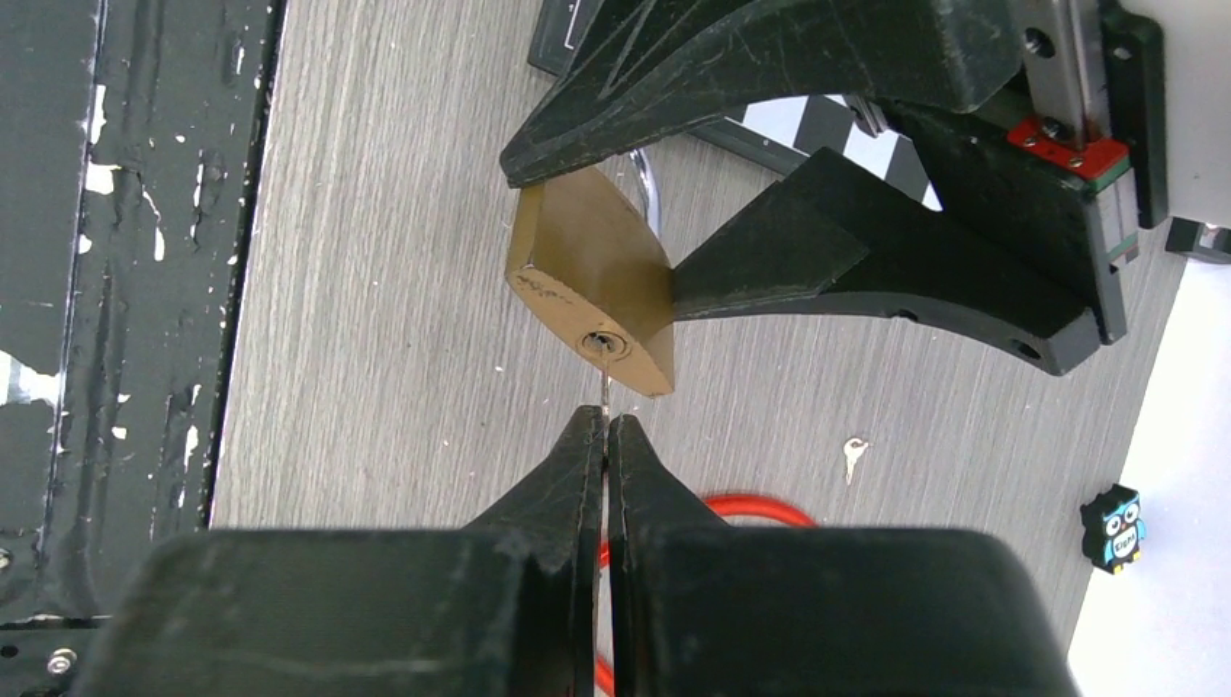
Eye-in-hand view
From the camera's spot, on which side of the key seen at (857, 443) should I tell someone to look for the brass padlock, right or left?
left
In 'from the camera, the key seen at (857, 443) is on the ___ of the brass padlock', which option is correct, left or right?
right
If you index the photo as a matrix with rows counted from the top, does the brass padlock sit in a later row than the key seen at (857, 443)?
no
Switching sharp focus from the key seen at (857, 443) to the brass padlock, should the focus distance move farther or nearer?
nearer
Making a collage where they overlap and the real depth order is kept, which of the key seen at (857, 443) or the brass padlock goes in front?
the brass padlock
